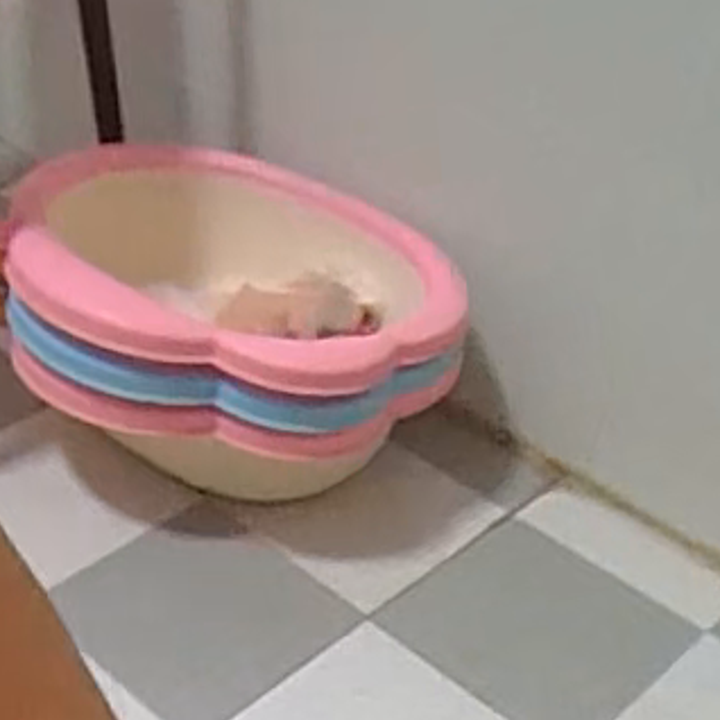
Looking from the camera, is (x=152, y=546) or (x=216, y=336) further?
(x=152, y=546)

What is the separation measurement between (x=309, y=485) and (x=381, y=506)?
7.9 cm

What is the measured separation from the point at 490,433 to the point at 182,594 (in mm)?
259

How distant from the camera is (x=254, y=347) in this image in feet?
2.445

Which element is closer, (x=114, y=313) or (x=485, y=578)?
(x=114, y=313)

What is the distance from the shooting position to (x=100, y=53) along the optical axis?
3.554ft

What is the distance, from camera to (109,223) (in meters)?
0.968

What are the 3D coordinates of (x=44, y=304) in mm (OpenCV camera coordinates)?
(-190, -34, 759)

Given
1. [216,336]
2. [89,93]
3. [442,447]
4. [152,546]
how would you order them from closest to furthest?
[216,336]
[152,546]
[442,447]
[89,93]

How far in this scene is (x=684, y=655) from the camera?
799 mm

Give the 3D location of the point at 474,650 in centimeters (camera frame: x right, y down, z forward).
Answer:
(7.1, 18.1, 78.5)

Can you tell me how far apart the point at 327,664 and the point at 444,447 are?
223mm

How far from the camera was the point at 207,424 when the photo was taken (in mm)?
783

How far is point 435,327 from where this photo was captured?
0.808 meters

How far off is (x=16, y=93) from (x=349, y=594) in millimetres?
658

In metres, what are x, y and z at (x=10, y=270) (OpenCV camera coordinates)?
(-0.216, -0.056, 0.780)

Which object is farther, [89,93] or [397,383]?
[89,93]

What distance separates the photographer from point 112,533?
2.765 feet

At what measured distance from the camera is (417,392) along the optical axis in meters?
0.809

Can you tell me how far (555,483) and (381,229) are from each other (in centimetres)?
22.7

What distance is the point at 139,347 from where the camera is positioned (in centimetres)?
75.1

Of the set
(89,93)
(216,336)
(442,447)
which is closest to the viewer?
(216,336)
